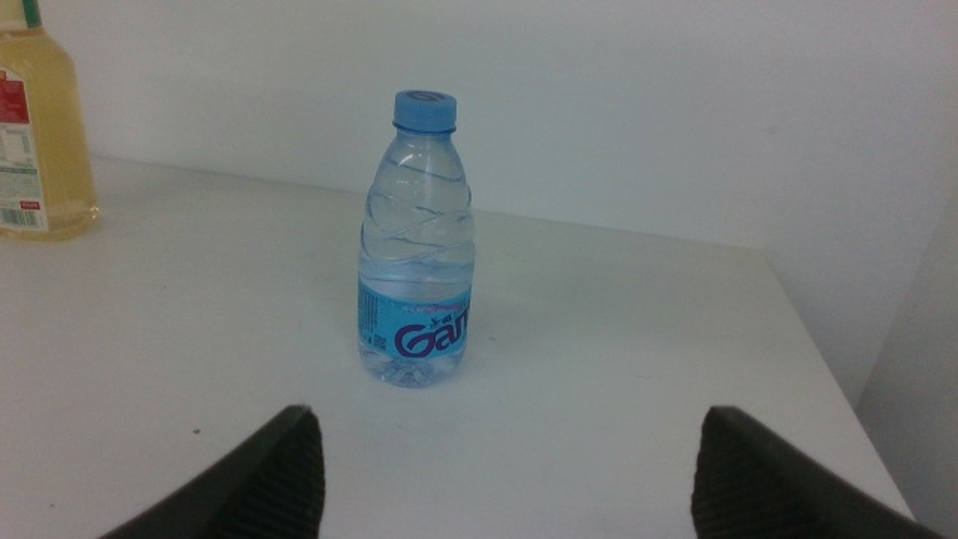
> Is the target, the blue cap, left or right of where the fingers are?
left
> What's the sideways correction so the jaws line up with the bottle at (416, 247), in millimetres?
41 millimeters to the left
> How much further along its pointing direction must the tool tip go to reach the level of the blue cap, in millimetres?
250 millimeters
> on the wrist cam picture how far up or down is the blue cap from where the fingers aim
Use millimetres.
26 millimeters up
> camera to the bottle at (416, 247) distance pls
Use millimetres.
363 millimeters
